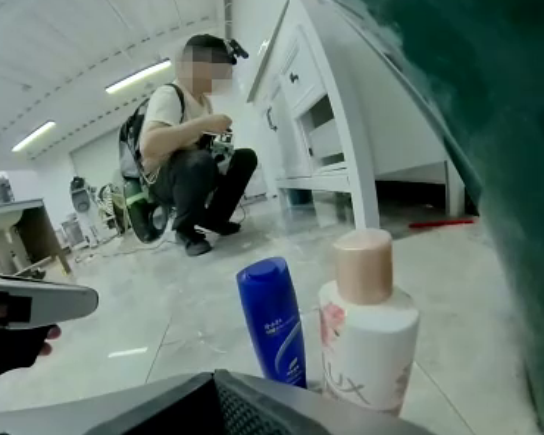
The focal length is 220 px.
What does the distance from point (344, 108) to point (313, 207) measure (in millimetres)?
824

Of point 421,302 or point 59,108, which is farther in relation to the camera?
point 59,108

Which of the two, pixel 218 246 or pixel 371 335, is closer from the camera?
pixel 371 335

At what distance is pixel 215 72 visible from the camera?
0.858 meters

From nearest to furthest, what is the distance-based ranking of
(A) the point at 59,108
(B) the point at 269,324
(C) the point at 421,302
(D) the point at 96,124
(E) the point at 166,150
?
(B) the point at 269,324 < (C) the point at 421,302 < (E) the point at 166,150 < (A) the point at 59,108 < (D) the point at 96,124

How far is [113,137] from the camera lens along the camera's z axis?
4.145m

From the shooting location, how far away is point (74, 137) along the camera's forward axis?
3.787 metres

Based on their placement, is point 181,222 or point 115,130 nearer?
point 181,222

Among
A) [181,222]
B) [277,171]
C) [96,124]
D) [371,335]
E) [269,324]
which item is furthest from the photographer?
[96,124]

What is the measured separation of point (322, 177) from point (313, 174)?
88 millimetres

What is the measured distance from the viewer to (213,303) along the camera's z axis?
48.7cm

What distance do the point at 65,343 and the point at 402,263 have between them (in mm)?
896

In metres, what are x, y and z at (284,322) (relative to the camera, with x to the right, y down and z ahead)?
(0.014, 0.093, 0.188)

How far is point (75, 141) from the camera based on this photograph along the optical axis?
12.507 ft

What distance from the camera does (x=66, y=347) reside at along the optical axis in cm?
35.4

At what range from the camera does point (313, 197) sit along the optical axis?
69.22 inches

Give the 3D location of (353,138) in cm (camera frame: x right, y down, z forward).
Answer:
(21.0, -20.1, 57.7)

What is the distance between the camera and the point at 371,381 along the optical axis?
0.099 meters

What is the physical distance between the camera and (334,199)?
1.478 m

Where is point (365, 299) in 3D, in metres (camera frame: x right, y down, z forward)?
(0.047, 0.038, 0.105)

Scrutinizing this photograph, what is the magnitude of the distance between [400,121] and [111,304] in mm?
1086

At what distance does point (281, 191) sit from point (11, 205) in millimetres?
2043

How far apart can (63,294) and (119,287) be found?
82.7 centimetres
